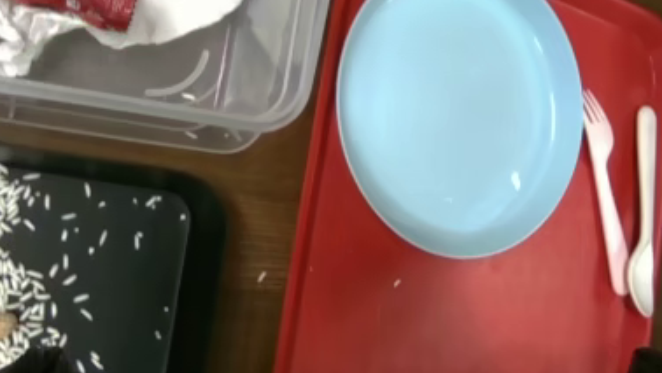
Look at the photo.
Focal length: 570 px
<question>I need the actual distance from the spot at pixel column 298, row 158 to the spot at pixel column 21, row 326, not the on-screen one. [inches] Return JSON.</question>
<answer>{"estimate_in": 6.2}</answer>
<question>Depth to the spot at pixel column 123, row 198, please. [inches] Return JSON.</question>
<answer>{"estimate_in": 11.1}</answer>
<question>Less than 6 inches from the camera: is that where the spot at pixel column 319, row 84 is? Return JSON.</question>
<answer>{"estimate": false}</answer>
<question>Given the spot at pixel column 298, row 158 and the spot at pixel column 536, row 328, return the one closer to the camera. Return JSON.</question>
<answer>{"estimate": "spot at pixel column 298, row 158"}</answer>
